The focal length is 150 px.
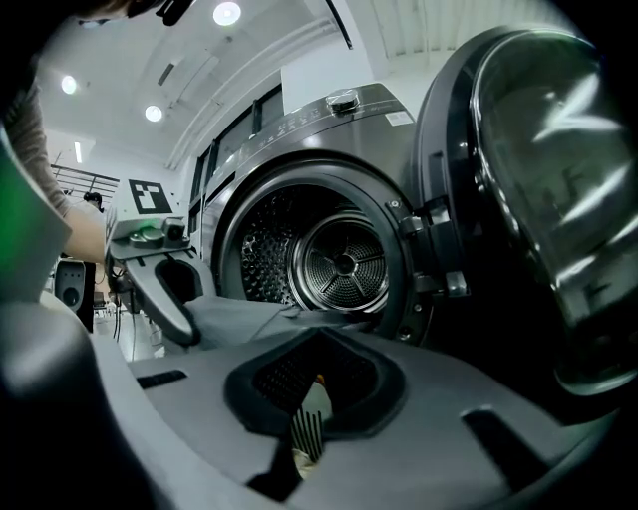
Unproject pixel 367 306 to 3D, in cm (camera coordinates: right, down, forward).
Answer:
(21.7, 24.0, 63.1)

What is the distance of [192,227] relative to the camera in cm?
327.7

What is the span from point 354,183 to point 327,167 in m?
0.06

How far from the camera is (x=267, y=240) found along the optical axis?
64.1 cm

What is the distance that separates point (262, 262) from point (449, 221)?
0.63m

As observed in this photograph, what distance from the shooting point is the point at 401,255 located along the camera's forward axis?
18.5cm

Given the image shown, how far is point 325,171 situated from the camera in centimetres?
23.8

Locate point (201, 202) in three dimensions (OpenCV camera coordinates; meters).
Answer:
(-2.661, -1.138, 2.829)

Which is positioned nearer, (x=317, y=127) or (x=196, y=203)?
(x=317, y=127)

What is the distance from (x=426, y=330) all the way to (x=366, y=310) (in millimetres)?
493

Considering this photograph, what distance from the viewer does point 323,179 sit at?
0.24 metres

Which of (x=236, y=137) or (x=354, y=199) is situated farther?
(x=236, y=137)

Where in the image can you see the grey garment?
(240,318)

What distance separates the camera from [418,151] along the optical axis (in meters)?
0.12

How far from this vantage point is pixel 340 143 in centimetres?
21.2

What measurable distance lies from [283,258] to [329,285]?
26.0 cm

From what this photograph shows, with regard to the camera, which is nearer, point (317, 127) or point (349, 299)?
point (317, 127)

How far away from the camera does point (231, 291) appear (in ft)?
1.16
